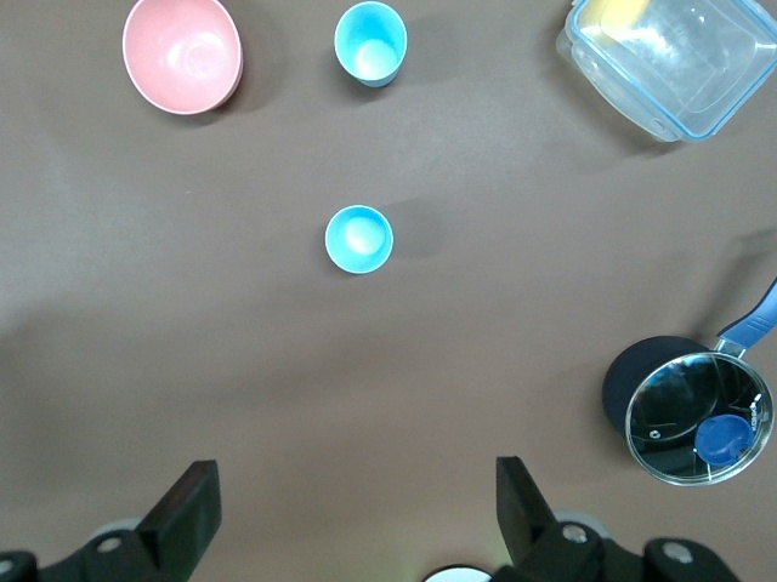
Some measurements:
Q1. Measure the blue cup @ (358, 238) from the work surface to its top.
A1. It's 2.7 centimeters tall.

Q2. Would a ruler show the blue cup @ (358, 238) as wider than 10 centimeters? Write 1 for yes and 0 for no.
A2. 0

